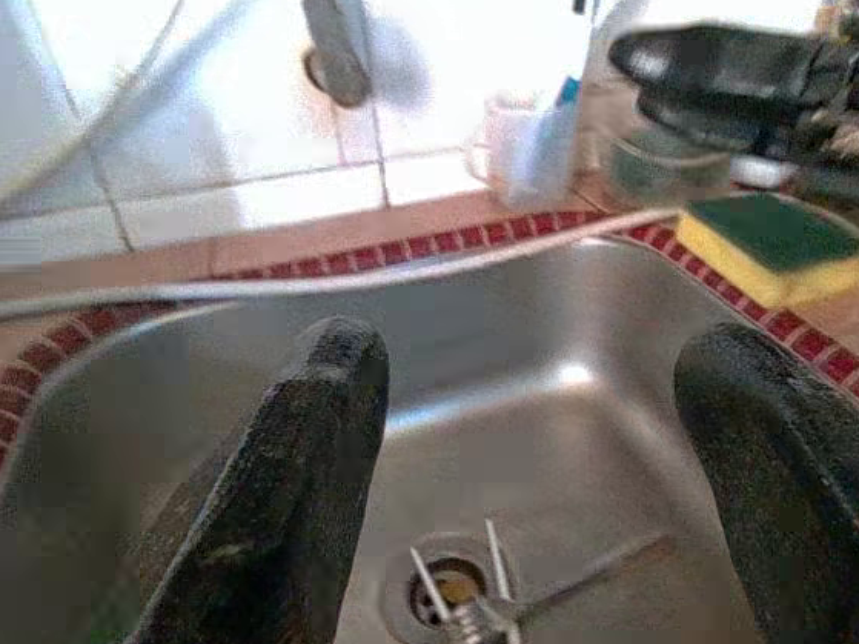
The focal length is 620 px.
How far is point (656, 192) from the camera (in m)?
0.437
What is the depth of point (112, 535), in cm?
35.5
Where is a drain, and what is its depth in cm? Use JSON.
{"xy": [447, 589], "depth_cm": 39.2}
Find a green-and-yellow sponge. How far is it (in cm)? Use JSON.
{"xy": [776, 243], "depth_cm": 37.0}
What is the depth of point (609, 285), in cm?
46.6
